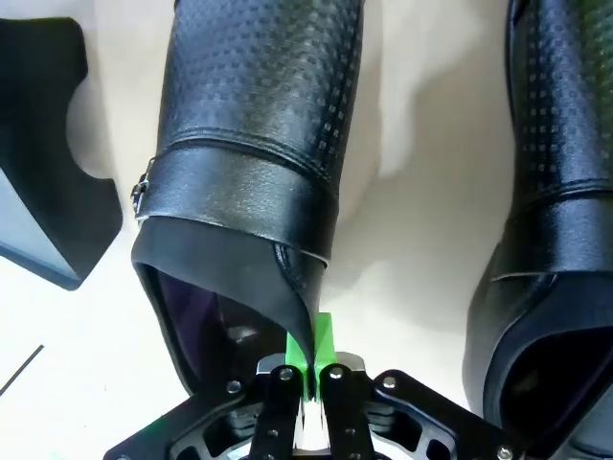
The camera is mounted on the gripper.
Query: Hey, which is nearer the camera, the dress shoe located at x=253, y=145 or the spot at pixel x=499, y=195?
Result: The dress shoe located at x=253, y=145.
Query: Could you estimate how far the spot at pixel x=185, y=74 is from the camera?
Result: About 101 mm.
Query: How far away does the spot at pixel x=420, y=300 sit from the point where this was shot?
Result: About 208 mm.
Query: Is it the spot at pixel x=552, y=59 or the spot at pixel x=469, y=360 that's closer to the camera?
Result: The spot at pixel x=552, y=59.
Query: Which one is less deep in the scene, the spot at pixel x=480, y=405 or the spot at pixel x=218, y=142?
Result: The spot at pixel x=218, y=142.
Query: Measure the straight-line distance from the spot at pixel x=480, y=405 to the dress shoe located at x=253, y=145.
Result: About 142 mm.
